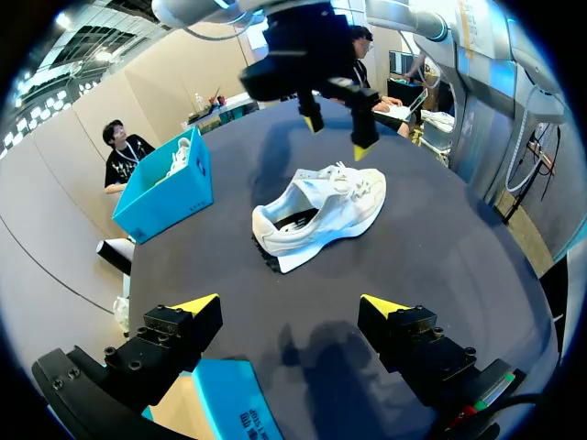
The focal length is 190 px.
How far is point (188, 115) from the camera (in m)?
1.92
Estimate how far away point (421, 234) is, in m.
0.32
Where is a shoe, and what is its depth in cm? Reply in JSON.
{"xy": [331, 203], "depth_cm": 28.9}
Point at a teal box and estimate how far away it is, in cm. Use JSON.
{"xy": [149, 206], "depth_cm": 42.3}
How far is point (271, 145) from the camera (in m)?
0.64
